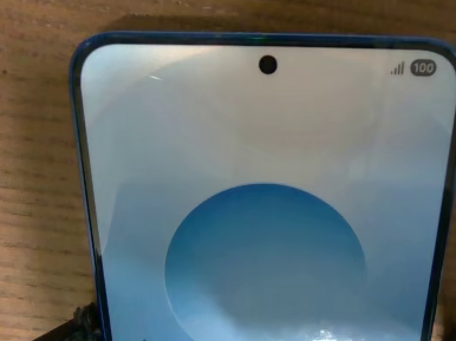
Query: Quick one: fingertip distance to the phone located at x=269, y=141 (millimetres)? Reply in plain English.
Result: Distance from the fingertips to the phone: 51mm.
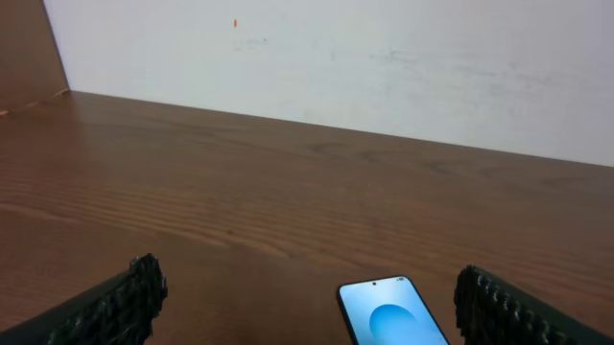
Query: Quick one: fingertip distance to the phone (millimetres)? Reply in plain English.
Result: Distance from the fingertips to the phone: 200mm.
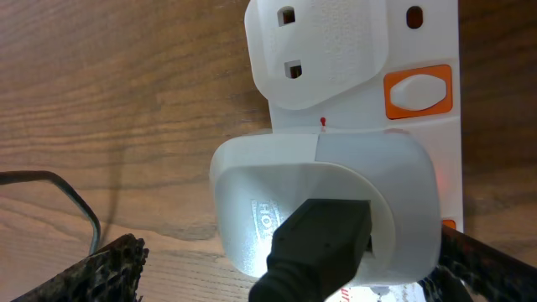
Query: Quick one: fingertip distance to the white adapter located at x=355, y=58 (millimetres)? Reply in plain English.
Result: Distance from the fingertips to the white adapter located at x=355, y=58: 71mm.
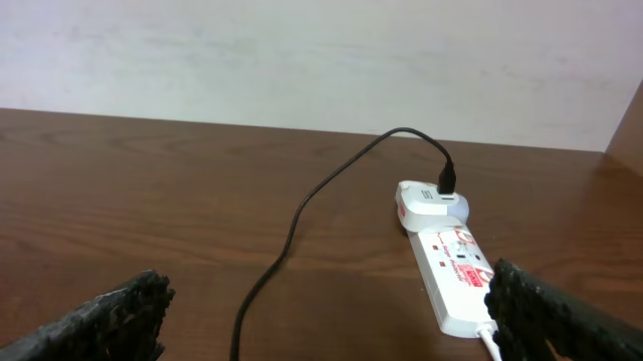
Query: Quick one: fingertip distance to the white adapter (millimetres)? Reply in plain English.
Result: Distance from the fingertips to the white adapter: 235mm.
